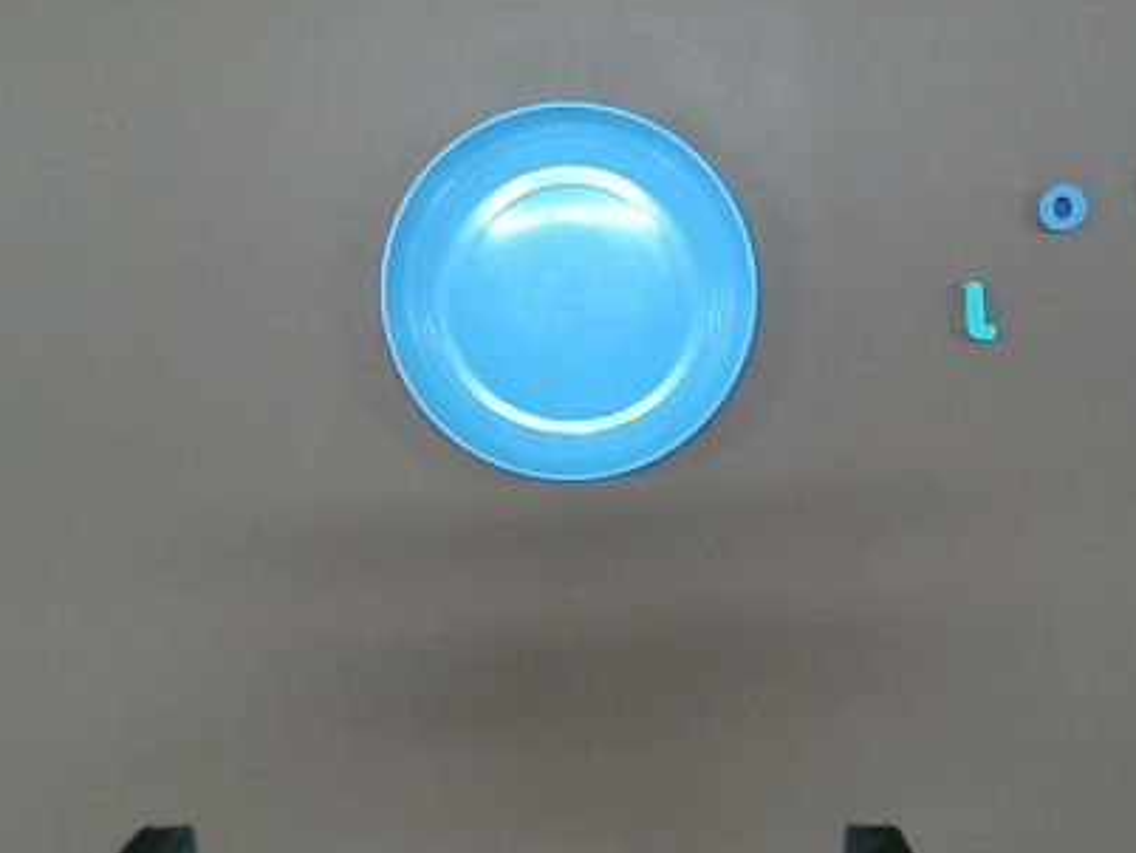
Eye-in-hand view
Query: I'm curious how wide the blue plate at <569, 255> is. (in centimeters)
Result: 19.7 cm
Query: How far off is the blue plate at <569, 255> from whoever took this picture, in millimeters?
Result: 591 mm
